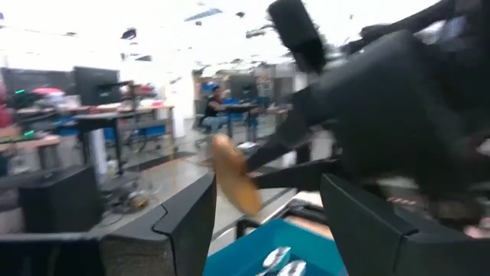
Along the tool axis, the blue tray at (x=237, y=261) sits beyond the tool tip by 27.5 cm.
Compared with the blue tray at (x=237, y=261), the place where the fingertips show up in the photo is higher.
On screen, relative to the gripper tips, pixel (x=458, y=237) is lower.
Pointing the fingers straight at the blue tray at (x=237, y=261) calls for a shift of 3.0 cm to the left and 32.9 cm down.
